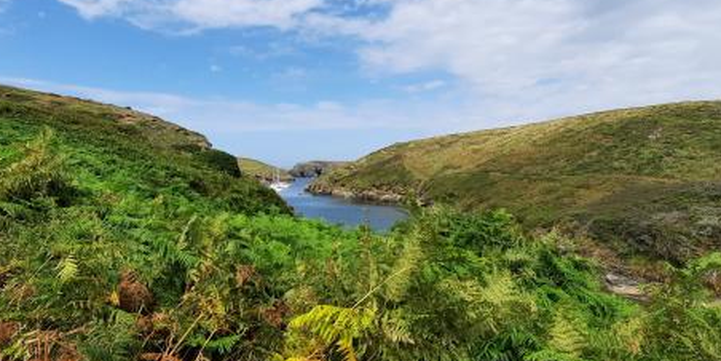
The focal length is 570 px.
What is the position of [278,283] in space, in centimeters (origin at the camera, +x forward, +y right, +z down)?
(542, -79, 99)

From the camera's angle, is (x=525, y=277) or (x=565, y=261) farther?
(x=565, y=261)

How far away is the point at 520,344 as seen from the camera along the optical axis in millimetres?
4455

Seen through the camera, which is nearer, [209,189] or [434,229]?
[434,229]

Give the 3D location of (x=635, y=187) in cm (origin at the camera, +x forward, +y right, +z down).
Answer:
(5797, 2716, 72)

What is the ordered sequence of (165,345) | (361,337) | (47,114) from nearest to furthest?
(361,337), (165,345), (47,114)

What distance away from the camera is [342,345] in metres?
3.69

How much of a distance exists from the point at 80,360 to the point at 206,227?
86.4 inches

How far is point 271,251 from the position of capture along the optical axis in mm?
6895

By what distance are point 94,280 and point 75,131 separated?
79.4 ft

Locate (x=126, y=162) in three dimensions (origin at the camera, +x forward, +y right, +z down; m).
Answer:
(18.79, -7.86, -0.61)

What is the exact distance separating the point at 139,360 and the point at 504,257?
768 cm

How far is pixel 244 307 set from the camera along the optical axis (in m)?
4.90

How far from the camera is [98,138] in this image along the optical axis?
25389 millimetres

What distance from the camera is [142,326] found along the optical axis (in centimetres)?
453

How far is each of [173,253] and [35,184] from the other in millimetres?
4156

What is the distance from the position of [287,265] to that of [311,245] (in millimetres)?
2390

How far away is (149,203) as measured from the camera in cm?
958

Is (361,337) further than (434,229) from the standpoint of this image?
No

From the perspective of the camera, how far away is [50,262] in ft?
17.9

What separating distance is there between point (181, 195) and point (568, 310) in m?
11.4

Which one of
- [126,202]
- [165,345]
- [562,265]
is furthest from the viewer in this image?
[562,265]

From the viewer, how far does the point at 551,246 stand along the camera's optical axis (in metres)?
12.8
